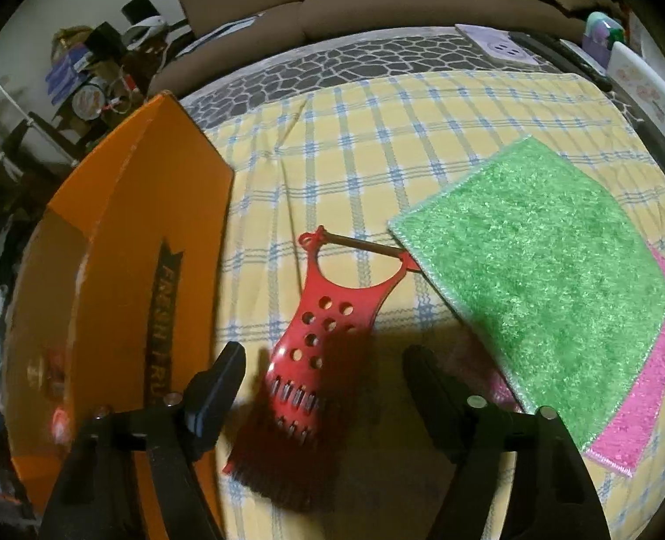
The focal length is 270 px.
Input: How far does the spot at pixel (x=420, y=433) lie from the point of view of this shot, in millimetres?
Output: That's 103 mm.
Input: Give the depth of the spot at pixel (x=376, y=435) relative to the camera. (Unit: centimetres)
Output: It's roughly 10.7 cm from the lens.
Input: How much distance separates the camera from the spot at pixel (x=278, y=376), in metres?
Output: Its depth is about 0.127 m.
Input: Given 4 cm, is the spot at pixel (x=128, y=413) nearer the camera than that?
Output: No.
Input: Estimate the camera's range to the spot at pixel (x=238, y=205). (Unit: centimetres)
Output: I'd estimate 18.5 cm.
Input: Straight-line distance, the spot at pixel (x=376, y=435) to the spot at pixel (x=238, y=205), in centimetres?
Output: About 17.2 cm.
